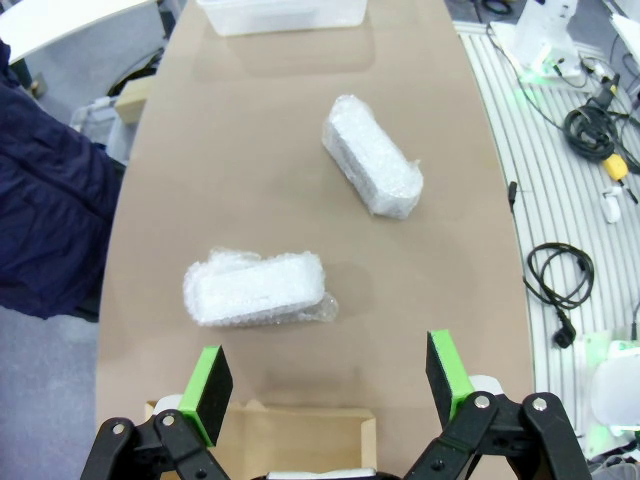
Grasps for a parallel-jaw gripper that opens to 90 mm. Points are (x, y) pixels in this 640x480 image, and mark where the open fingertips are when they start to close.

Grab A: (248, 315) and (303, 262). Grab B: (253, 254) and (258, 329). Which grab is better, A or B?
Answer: B

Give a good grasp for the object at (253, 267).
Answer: [[255, 255], [256, 328]]

